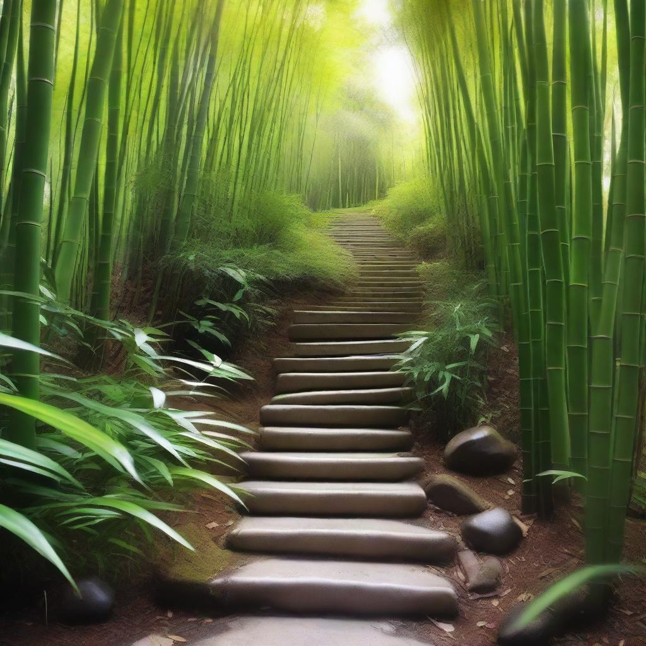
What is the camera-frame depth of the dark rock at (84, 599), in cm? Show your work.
Opposite edges: (61, 601), (115, 601)
Physical size across the line of sight: about 14.1 cm
Size in pixels = 115 - 61 = 54 px
Focal length: about 500 px
Distance = focal length * physical size / size in pixels = 500 * 14.1 / 54 = 130.6 cm
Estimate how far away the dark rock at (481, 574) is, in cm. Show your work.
Opposite edges: (460, 568), (504, 569)
Physical size across the line of sight: about 14.5 cm
Size in pixels = sqrt((504 - 460)^2 + (569 - 568)^2) = 44 px
Distance = focal length * physical size / size in pixels = 500 * 14.5 / 44 = 164.8 cm
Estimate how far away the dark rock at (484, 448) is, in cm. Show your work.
Opposite edges: (443, 451), (516, 451)
Physical size across the line of sight: about 31.0 cm
Size in pixels = 516 - 443 = 73 px
Distance = focal length * physical size / size in pixels = 500 * 31.0 / 73 = 212.3 cm
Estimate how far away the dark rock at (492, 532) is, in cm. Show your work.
Opposite edges: (461, 532), (523, 532)
Physical size across the line of sight: about 22.0 cm
Size in pixels = 523 - 461 = 62 px
Distance = focal length * physical size / size in pixels = 500 * 22.0 / 62 = 177.4 cm
